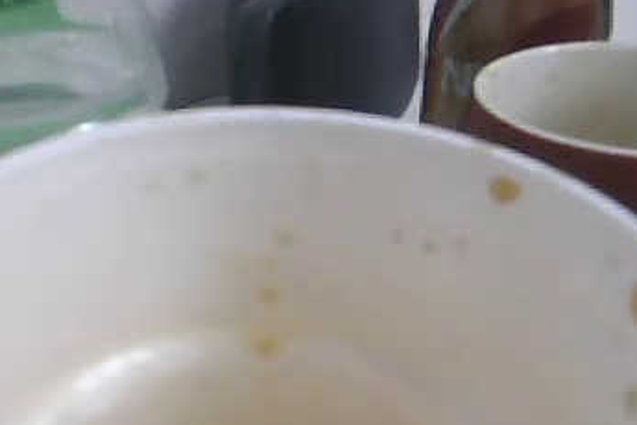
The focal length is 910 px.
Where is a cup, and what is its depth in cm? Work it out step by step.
Position in the image: (322, 12)
Endpoints: (228, 17), (418, 17)
Apparent size = 418 − 228 = 190 px
True size ≈ 8.4 cm
Distance = focal length × true size ÷ apparent size = 910 × 8.4 ÷ 190 = 40.2 cm
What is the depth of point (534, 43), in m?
0.293
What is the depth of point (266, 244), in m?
0.112
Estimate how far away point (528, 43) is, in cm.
29.4
